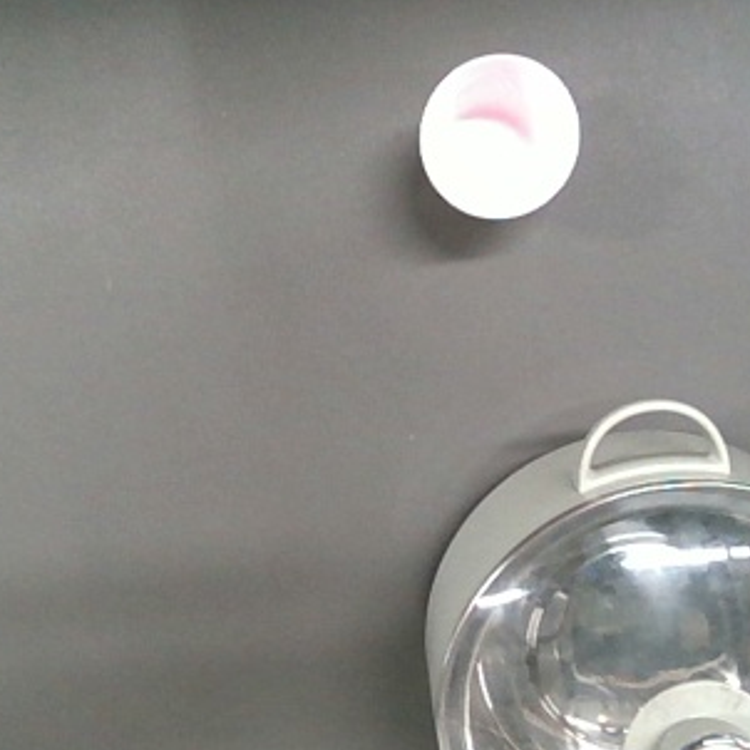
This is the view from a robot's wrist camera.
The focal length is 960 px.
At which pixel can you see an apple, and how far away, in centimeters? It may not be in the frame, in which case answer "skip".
skip
Does the cup surpass 10 cm in width? It may not be in the frame, in which case answer "skip".
no
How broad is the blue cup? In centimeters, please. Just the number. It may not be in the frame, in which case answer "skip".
skip
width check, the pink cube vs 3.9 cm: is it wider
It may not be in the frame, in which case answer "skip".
skip
